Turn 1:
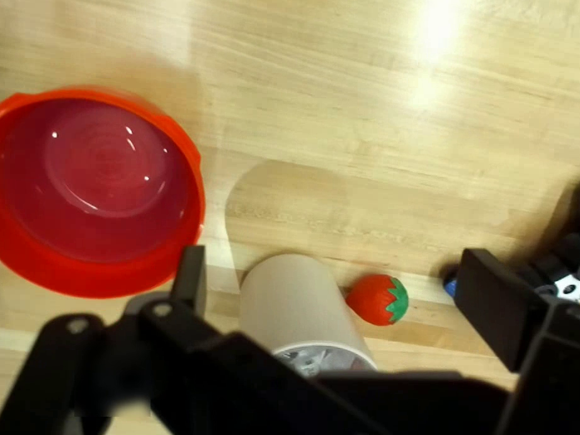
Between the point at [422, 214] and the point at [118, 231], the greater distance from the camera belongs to the point at [422, 214].
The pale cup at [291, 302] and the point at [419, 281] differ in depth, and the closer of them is the pale cup at [291, 302].
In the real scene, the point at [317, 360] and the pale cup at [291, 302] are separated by 44 millimetres, point to point.
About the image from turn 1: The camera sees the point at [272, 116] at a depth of 334 millimetres.
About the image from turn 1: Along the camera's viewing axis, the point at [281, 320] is 308 millimetres out.
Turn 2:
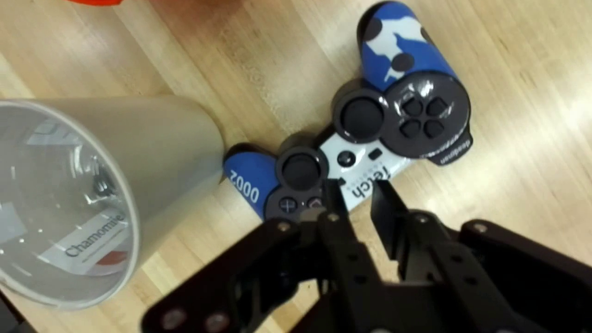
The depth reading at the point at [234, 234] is 274 millimetres.
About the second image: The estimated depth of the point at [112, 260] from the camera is 185 millimetres.
